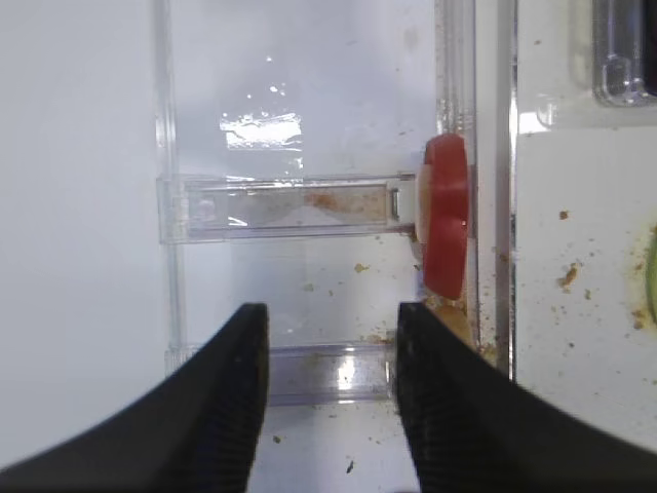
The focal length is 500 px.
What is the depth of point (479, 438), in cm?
6.4
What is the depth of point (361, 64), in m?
0.294
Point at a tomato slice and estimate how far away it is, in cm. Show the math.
Pixel: (446, 156)
Endpoints: (445, 297), (447, 133)
Span in pixels = √((447 - 445)² + (297 - 133)²) = 164 px
True span ≈ 8.0 cm
Depth = focal length × true span / span in pixels = 500 × 8.0 / 164 = 24.4 cm
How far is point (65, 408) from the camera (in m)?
0.309
